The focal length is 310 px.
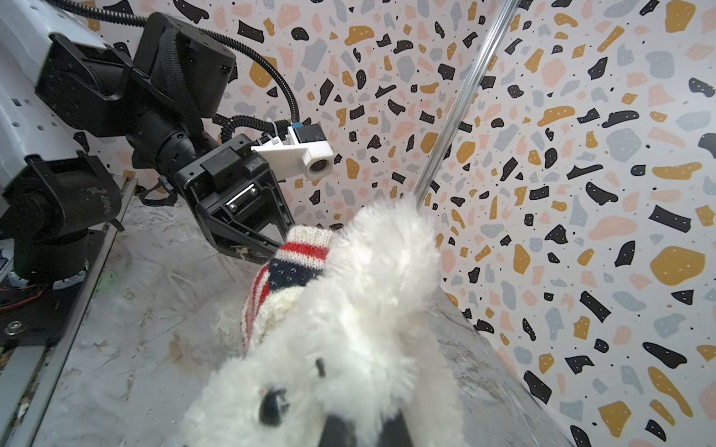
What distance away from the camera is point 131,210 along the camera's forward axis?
57.5 centimetres

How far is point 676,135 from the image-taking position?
509 millimetres

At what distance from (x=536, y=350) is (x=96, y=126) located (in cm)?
78.0

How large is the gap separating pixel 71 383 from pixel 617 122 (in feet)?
2.942

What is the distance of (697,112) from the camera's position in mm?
491

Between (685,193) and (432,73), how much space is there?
1.918ft

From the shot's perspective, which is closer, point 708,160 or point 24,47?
point 24,47

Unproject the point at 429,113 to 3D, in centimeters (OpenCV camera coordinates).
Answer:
(21.0, -30.2, 87.9)

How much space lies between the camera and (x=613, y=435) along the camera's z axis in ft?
1.729

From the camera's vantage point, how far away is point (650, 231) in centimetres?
52.3

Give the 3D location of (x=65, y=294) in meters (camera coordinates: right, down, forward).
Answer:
(-0.347, 0.078, 0.378)

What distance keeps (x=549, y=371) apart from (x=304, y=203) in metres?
0.664

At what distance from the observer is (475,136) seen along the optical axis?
0.849 m

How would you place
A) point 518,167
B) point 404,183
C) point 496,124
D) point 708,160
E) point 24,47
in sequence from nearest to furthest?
1. point 24,47
2. point 708,160
3. point 518,167
4. point 496,124
5. point 404,183

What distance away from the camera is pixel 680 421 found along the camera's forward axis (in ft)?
1.530

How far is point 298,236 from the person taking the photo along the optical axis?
23.1cm

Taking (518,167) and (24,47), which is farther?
(518,167)

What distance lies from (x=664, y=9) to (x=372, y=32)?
1.866 ft

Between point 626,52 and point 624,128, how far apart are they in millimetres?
147

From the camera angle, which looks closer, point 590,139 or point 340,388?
point 340,388

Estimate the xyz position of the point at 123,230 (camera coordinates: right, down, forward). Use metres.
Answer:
(-0.384, 0.009, 0.515)

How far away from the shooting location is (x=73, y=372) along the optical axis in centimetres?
32.5

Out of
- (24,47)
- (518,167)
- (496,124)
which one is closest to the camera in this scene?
(24,47)
